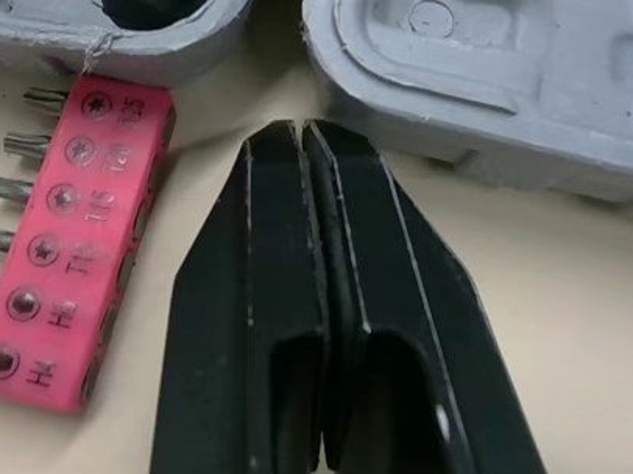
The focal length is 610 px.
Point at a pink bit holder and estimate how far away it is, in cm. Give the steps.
Location: (70, 242)
Endpoints: (19, 403), (123, 83)
Span in pixels = sqrt((123 - 19)**2 + (403 - 83)**2) = 336 px
Actual span ~ 4.9 cm
Distance = focal length * actual span / span in pixels = 610 * 4.9 / 336 = 8.9 cm
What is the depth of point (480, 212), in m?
0.101
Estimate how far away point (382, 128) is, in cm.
8.9
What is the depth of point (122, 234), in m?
0.089
